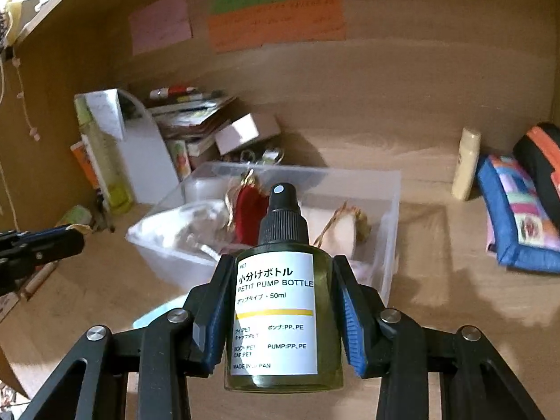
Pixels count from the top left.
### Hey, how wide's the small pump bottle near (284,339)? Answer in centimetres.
3.3

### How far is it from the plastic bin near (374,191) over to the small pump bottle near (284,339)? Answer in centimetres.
24.9

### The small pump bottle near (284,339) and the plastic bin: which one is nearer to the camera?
small pump bottle

